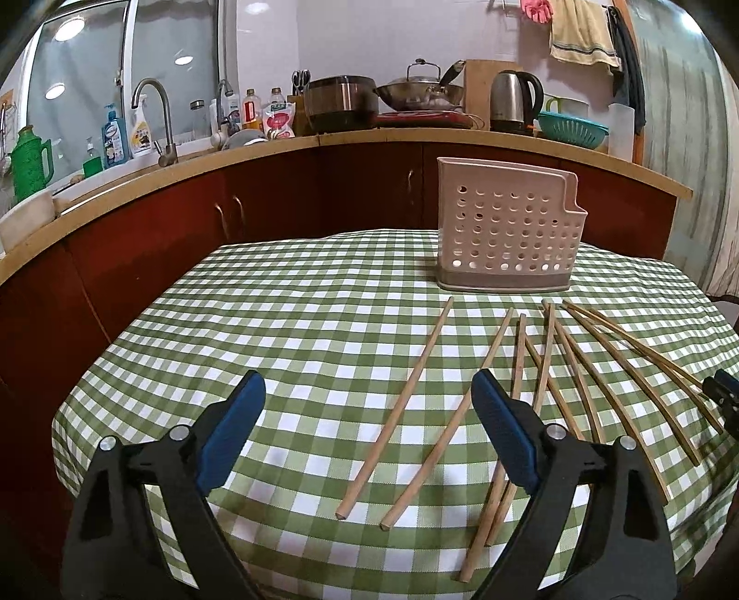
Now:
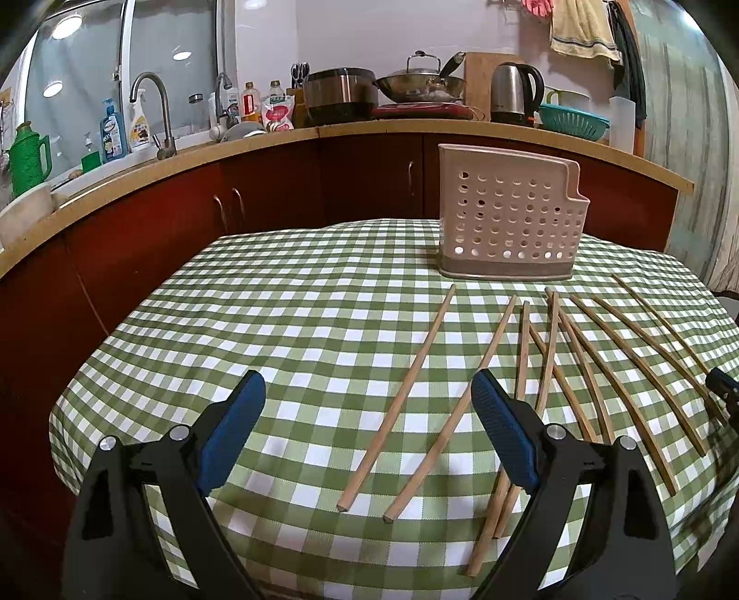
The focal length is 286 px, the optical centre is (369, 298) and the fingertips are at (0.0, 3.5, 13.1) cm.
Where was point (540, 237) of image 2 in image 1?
[537, 249]
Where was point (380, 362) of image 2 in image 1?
[378, 375]
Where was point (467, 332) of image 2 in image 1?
[463, 345]
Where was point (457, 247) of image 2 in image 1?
[456, 260]
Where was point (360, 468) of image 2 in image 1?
[358, 477]
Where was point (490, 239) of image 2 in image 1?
[488, 252]
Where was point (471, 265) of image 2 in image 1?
[469, 278]
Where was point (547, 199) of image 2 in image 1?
[545, 211]
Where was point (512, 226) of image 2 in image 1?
[510, 239]
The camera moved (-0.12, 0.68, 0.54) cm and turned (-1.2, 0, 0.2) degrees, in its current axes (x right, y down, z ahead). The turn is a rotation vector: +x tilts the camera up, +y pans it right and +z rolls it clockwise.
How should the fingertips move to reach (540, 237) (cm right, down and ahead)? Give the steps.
Same point in image 1: (537, 249)
Lens distortion: too large to triangulate
Depth by eye ~ 27.4 cm
Right of the camera ~ 19.1 cm
Down from the camera ~ -6.9 cm
From the fingertips = (right, down, depth) - fingertips = (19.1, -6.9, 27.4) - (0.0, 3.5, 13.1) = (19.1, -10.4, 14.3) cm
Between the fingers? no
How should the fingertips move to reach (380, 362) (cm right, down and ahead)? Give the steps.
Same point in image 1: (378, 375)
Lens distortion: small
Without the rotation = (378, 375) rotated by (1.2, 0, -0.2) degrees = (378, 369)
Disparity in y = 369 - 362 = 7 px, too small to triangulate
Depth by eye ~ 22.0 cm
Right of the camera = (x - centre x) * depth / focal length = (380 - 369) * 22.0 / 286 = 0.8 cm
Down from the camera = (y - centre y) * depth / focal length = (362 - 298) * 22.0 / 286 = 4.9 cm
From the fingertips = (right, down, depth) - fingertips = (0.8, 4.9, 22.0) - (0.0, 3.5, 13.1) = (0.8, 1.4, 8.9) cm
Between the fingers? no
